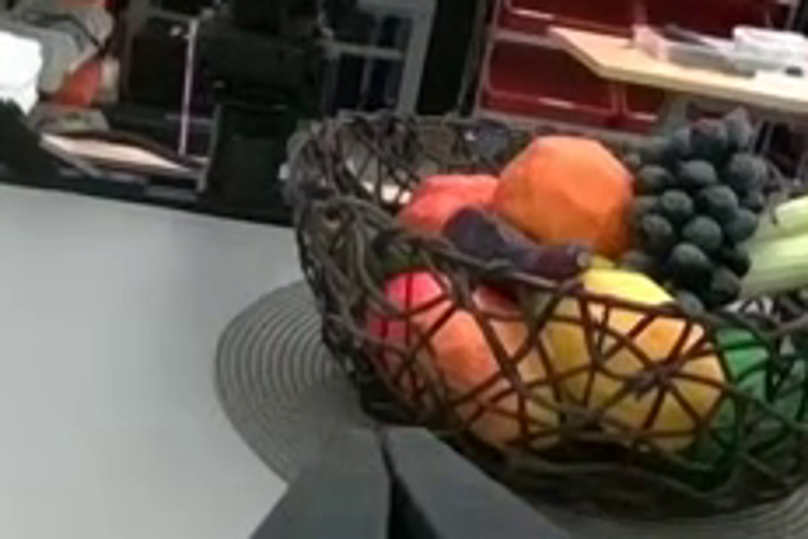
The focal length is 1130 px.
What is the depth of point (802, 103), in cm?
247.2
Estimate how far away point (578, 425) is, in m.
0.425
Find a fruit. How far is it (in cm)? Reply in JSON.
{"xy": [564, 183], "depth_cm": 54.1}
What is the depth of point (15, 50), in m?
2.509
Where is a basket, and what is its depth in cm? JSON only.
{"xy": [774, 379], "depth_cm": 40.6}
